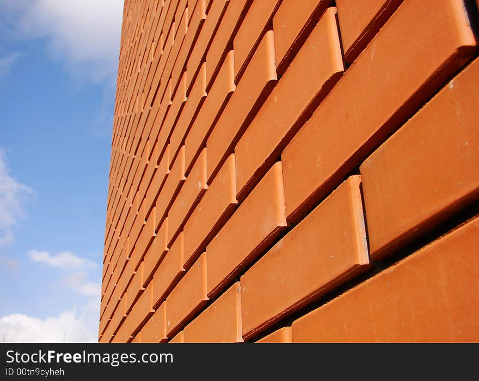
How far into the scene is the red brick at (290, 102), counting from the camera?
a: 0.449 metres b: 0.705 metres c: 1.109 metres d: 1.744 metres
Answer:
b
